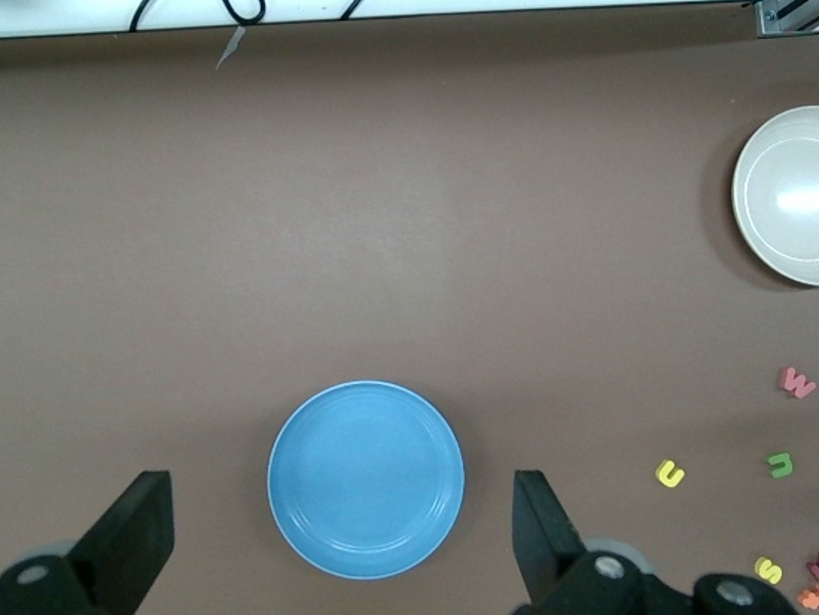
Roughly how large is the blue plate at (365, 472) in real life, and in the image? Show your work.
Actual size ≈ 19.7 cm
Edges: (366, 381), (366, 578)
Size in pixels = 578 − 381 = 197 px
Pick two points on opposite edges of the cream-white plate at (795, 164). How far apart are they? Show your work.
Actual size ≈ 18.9 cm
Edges: (792, 109), (792, 279)
Size in pixels = 279 − 109 = 170 px
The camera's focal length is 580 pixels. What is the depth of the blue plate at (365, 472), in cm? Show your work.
Distance from the camera = focal length × actual size / size in pixels = 580 × 19.7 / 197 = 58.0 cm
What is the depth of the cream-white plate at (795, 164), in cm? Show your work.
Distance from the camera = focal length × actual size / size in pixels = 580 × 18.9 / 170 = 64.5 cm
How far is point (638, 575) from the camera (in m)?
0.102
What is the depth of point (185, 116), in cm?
61.6
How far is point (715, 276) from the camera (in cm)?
63.1
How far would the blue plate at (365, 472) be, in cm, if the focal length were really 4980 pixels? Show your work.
Distance from the camera = focal length × actual size / size in pixels = 4980 × 19.7 / 197 = 498.0 cm
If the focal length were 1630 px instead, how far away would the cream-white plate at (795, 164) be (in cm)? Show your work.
Distance from the camera = focal length × actual size / size in pixels = 1630 × 18.9 / 170 = 181.2 cm
